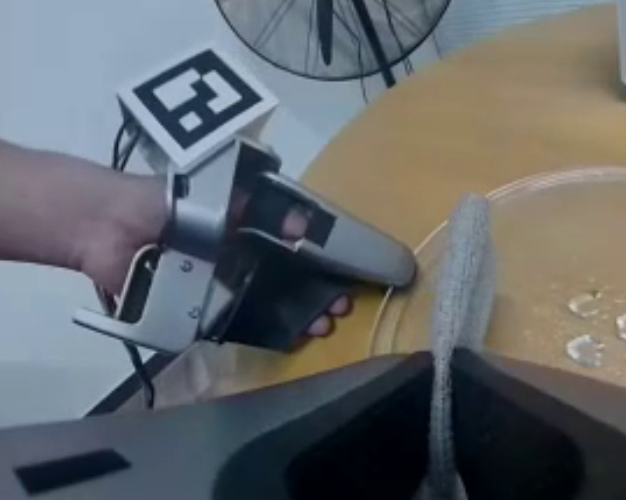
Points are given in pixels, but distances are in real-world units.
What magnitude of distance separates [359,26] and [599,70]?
32.48 inches

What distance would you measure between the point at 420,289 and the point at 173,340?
14.1 centimetres

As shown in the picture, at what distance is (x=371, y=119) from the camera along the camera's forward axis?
47.5cm

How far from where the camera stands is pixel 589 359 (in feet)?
0.442

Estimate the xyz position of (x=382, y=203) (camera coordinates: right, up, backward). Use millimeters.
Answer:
(63, 42, -321)

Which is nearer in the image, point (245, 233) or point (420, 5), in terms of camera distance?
point (245, 233)

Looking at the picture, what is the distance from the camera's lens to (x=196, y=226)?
0.547 feet

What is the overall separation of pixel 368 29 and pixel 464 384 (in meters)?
1.088

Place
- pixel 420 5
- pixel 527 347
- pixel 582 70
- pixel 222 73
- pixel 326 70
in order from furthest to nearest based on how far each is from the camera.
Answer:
pixel 326 70
pixel 420 5
pixel 582 70
pixel 222 73
pixel 527 347

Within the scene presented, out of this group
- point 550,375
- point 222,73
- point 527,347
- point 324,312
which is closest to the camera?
point 550,375

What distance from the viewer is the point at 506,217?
0.710 feet

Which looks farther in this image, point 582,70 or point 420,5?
point 420,5

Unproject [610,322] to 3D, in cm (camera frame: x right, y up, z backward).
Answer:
(14.4, -4.4, -13.6)

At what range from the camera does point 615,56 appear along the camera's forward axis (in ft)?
0.925

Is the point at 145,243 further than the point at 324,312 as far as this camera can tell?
No

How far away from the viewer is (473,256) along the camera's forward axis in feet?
0.387

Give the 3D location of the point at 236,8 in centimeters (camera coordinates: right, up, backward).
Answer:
(-27.4, 69.1, -93.8)

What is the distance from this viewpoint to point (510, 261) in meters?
0.195

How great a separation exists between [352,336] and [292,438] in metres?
0.167

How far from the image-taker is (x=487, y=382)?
0.084 metres

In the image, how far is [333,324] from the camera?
9.68 inches

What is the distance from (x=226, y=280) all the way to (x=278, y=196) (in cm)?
6.3

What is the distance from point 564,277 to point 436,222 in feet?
0.381
